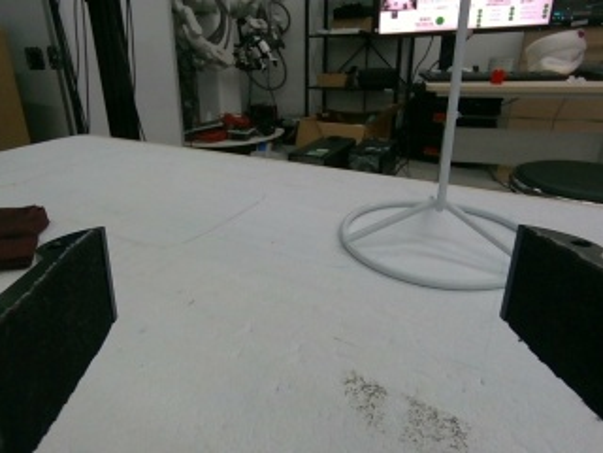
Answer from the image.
1. Out of the spot at x=351, y=67 and the spot at x=53, y=34, which is closer in? Answer in a sentence.
The spot at x=53, y=34 is the nearer one.
2. Which one is farther, camera-wise: the spot at x=571, y=268 or the spot at x=449, y=61? Tell me briefly.
The spot at x=449, y=61, I'd say.
3. Need the closer of the spot at x=149, y=57 and the spot at x=556, y=174 to the camera. Answer in a sentence.
The spot at x=556, y=174 is the nearer one.
4. In three-dimensional space, how far apart are the spot at x=424, y=157 and the spot at x=351, y=67? Answer in a sentence.
They're about 3.2 feet apart.
5. At what distance from the camera does the spot at x=424, y=157 appear? Tell me briefly.
9.5 feet.
